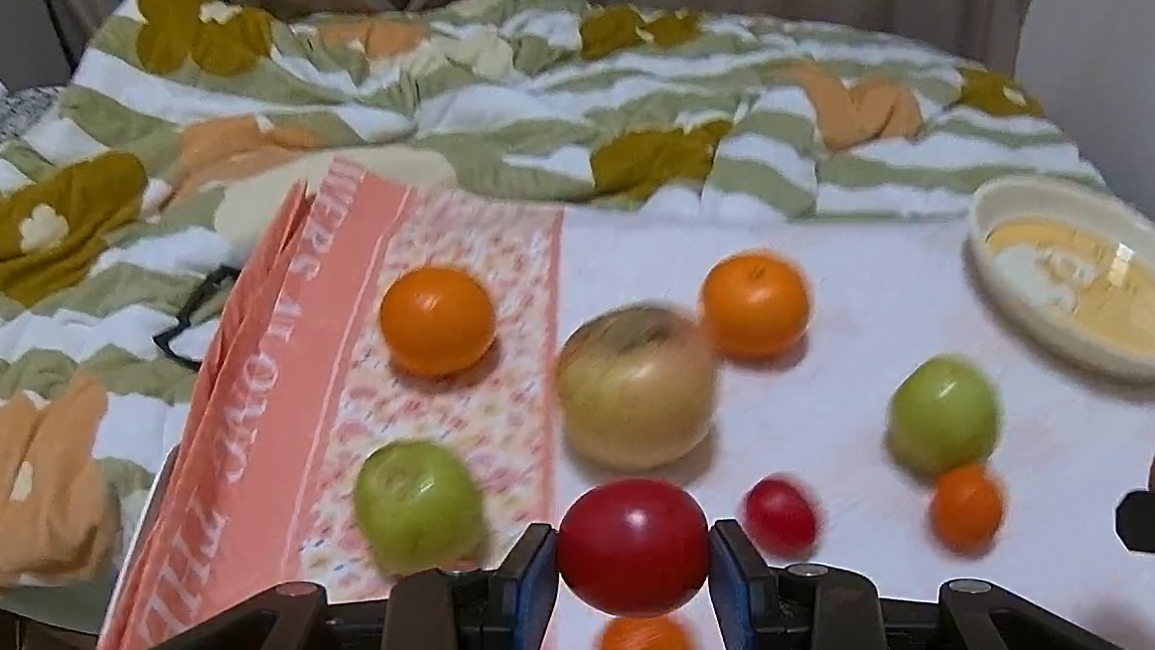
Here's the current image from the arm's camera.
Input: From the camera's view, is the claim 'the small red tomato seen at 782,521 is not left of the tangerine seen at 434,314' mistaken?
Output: no
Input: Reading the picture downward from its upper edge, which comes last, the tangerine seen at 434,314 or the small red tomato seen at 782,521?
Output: the small red tomato
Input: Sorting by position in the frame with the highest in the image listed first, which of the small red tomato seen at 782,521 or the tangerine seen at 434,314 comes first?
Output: the tangerine
